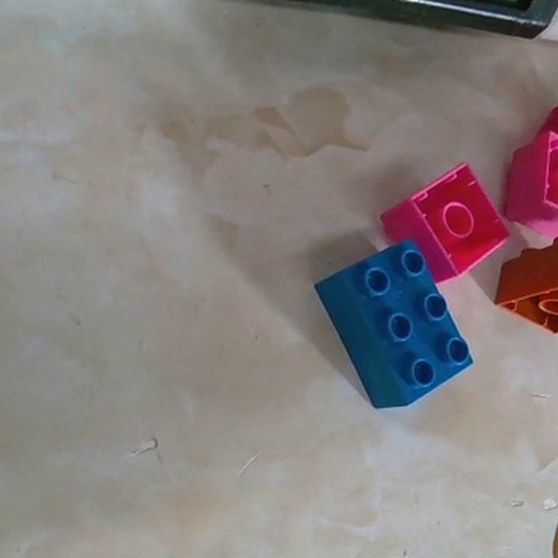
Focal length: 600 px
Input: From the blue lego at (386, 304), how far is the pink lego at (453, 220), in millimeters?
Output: 43
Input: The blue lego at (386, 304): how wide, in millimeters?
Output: 36
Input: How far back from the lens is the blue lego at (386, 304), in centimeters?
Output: 19.3
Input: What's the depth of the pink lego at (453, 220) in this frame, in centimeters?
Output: 20.9
